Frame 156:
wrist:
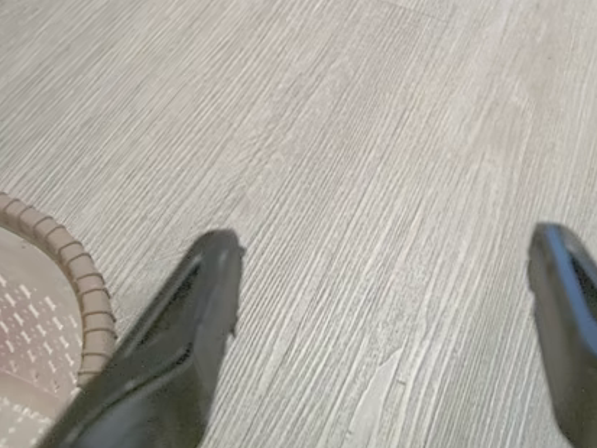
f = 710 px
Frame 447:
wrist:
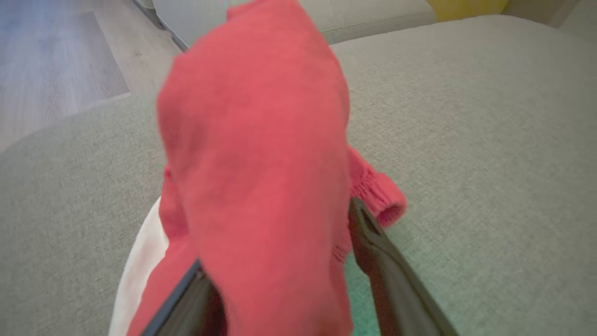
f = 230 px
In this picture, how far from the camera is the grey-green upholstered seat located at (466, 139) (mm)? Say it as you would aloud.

Two hundred fifteen millimetres.

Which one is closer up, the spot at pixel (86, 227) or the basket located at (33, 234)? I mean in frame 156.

The basket located at (33, 234).

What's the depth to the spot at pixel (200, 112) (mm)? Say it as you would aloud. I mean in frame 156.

Five hundred eight millimetres.

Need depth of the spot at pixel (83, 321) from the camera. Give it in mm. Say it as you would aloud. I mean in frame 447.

One hundred fourteen millimetres.

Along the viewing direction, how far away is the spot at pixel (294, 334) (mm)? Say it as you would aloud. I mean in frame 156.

Four hundred twenty-four millimetres.

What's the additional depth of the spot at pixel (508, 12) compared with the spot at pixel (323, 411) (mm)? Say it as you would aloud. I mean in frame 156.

One hundred seventy-six millimetres.

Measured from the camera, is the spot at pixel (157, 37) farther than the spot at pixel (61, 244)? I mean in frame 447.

Yes.

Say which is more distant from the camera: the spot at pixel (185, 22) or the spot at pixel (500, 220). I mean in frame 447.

The spot at pixel (185, 22).

